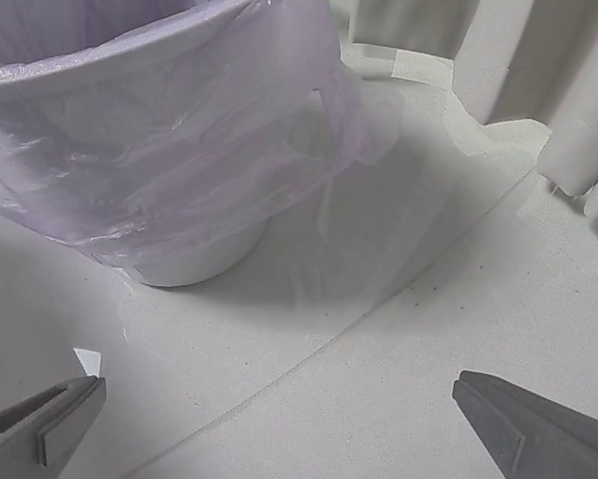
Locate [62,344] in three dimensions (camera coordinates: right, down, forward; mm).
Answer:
(-203, 96, 292)

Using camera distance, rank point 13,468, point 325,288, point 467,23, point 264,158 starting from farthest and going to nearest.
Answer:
point 467,23
point 325,288
point 264,158
point 13,468

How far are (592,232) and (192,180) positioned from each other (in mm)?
418

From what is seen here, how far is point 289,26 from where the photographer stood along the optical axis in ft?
0.502

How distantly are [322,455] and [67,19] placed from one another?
390mm

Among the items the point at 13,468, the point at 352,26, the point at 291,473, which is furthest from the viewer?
the point at 352,26

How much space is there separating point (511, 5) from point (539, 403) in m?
0.375

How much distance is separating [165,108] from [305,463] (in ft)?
0.828

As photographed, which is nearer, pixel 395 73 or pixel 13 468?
pixel 13 468

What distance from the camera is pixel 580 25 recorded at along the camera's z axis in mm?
298

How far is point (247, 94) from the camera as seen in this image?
0.157 metres

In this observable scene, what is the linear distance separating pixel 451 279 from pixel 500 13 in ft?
0.888

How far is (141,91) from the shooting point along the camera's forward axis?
0.414 feet

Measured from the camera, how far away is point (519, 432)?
0.236 feet

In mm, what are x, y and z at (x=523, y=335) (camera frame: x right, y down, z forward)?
(197, 87, 306)

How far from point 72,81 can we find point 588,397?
1.362ft

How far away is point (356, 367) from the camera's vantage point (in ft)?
0.970

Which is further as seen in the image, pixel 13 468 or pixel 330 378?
pixel 330 378

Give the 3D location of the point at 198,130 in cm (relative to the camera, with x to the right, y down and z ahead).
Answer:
(-4.3, -4.6, 15.4)

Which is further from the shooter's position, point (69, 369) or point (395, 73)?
point (395, 73)

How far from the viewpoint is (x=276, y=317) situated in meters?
0.316

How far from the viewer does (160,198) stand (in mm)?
174

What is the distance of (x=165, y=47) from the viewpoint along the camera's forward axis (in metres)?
0.118
